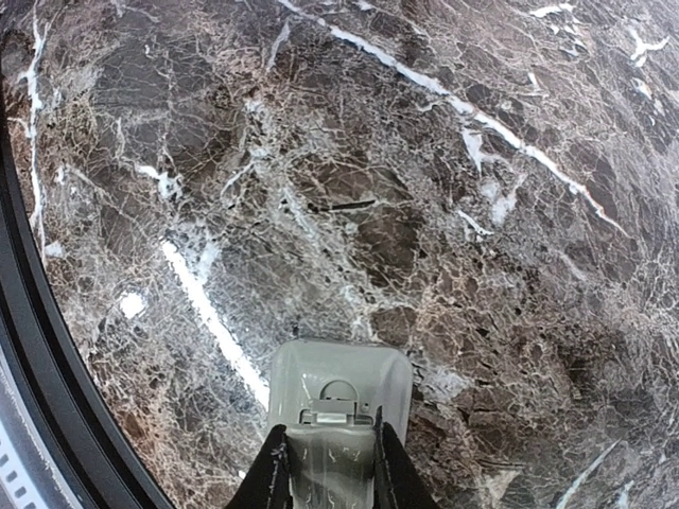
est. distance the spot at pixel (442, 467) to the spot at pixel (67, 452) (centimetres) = 18.1
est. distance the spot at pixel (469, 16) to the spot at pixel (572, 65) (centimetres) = 6.2
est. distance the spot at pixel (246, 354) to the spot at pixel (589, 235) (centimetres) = 15.5
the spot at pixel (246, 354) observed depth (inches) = 5.4
